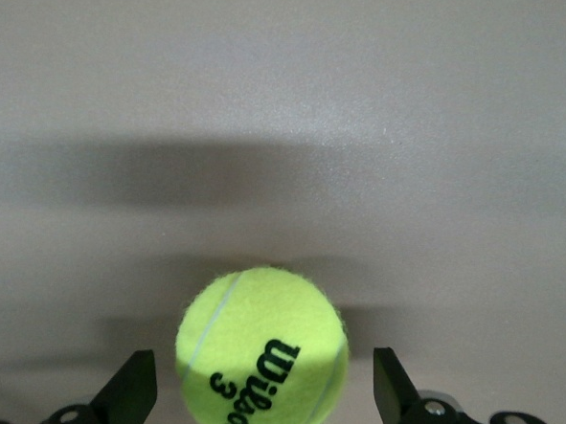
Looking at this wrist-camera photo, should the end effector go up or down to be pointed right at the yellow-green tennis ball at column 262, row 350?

Up

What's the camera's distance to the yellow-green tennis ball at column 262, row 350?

About 4.7 inches

